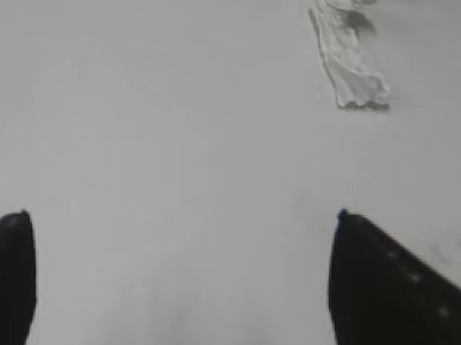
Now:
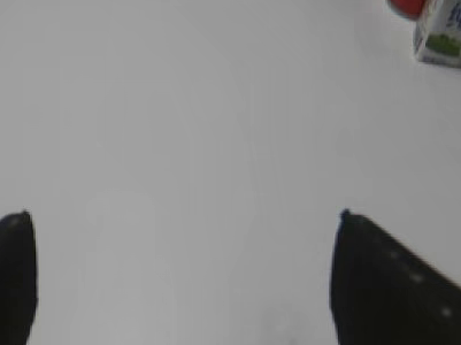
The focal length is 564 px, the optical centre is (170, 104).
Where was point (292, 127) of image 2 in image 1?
[186, 70]
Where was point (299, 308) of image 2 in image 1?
[199, 277]
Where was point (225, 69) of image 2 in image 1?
[111, 4]
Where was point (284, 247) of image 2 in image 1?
[182, 212]
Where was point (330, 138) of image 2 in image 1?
[226, 81]
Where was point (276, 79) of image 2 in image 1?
[167, 14]
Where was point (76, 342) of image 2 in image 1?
out of view
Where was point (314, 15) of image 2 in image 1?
out of view
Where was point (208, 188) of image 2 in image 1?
[99, 152]
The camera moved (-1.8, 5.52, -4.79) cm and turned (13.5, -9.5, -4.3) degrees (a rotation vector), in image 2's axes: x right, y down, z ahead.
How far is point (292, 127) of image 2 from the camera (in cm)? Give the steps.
Same point in image 1: (186, 70)
Lens distortion: small
With the camera's turn undone = (186, 70) rotated by (-13.5, 9.5, 4.3) degrees = (280, 210)
Parallax in y = 210 - 127 = 83 px
Pixels from centre = 210 - 104 = 106 px
Depth = (focal length * move down - pixels from centre * move ahead) / parallax = (564 * 5.52 - 106 * (-4.79)) / 83 = (3113.28 - (-507.74)) / 83 = 3621.02 / 83 = 43.6 cm
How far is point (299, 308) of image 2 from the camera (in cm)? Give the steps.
Same point in image 1: (199, 277)
Lens distortion: small
With the camera's turn undone = (199, 277) rotated by (-13.5, 9.5, 4.3) degrees = (283, 449)
Parallax in y = 449 - 308 = 141 px
Pixels from centre = 449 - 104 = 345 px
Depth = (focal length * move down - pixels from centre * move ahead) / parallax = (564 * 5.52 - 345 * (-4.79)) / 141 = (3113.28 - (-1652.55)) / 141 = 4765.83 / 141 = 33.8 cm
